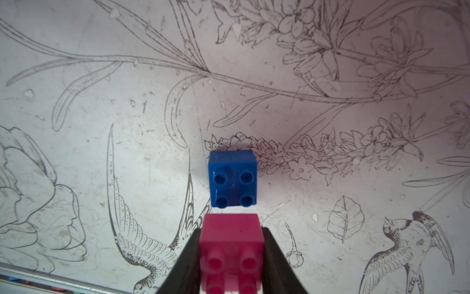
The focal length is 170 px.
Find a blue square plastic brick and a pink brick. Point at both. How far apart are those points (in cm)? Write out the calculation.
Blue square plastic brick: pixel (232, 166), depth ≈ 10.4 cm
Pink brick: pixel (230, 239), depth ≈ 7.7 cm
Difference across the image ≈ 2.8 cm
Depth difference = 10.4 − 7.7 = 2.7 cm
Straight-line distance = √(difference across the image² + depth difference²) = √(2.8² + 2.7²) = 3.9 cm
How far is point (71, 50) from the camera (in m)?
0.10
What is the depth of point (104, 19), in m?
0.09
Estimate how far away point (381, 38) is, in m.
0.10
